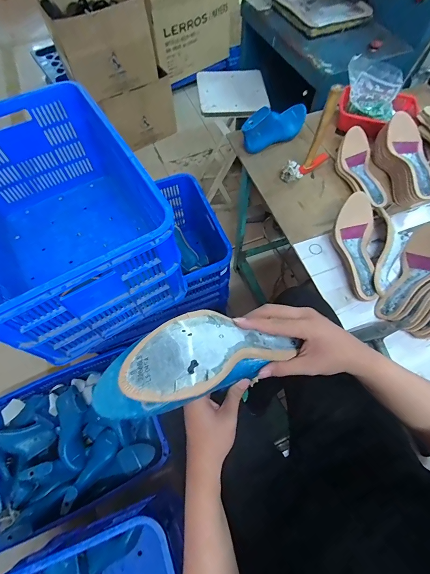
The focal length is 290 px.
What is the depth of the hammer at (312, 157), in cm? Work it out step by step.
Edge pixels: (343, 86), (285, 182)
True size parallel to the image plane: about 27.7 cm
Size in the image = sqrt((343 - 285)^2 + (182 - 86)^2) = 112 px
Depth = focal length * true size / size in the image = 290 * 27.7 / 112 = 71.7 cm
